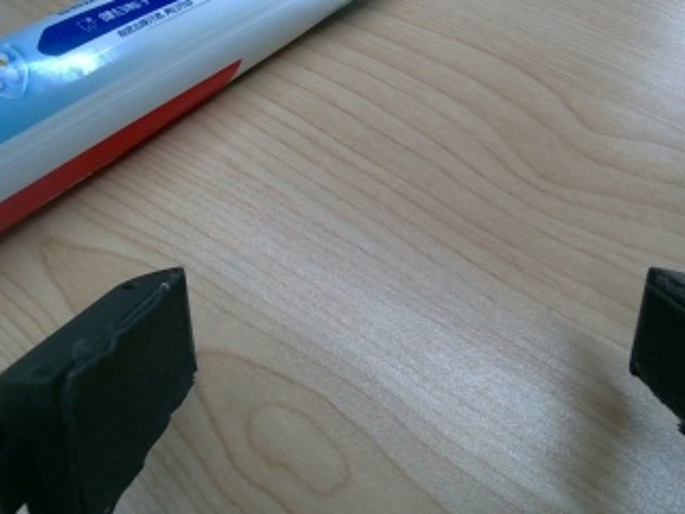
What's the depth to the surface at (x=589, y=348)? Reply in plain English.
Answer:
The camera is 10.6 cm from the surface at (x=589, y=348).
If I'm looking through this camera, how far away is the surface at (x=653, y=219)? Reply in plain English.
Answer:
I'd estimate 12.1 cm.
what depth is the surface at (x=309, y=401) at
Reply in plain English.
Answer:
Estimated at 10.6 cm.
